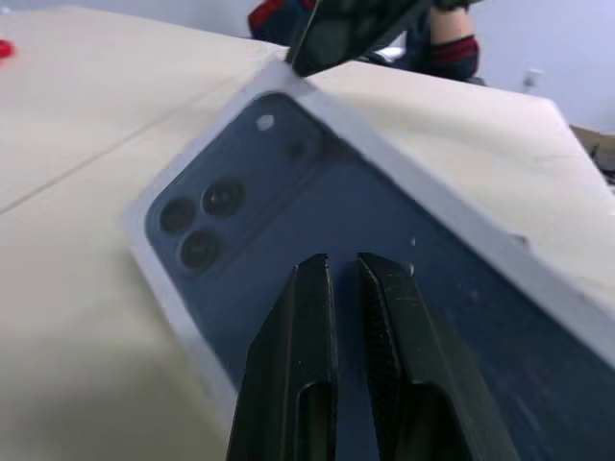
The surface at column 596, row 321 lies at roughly 0.089 meters from the camera.
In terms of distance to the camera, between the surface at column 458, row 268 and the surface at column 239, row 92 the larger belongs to the surface at column 239, row 92.
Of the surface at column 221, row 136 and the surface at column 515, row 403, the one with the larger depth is the surface at column 221, row 136.
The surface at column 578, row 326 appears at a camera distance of 0.089 meters.
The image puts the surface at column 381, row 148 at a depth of 0.121 meters.
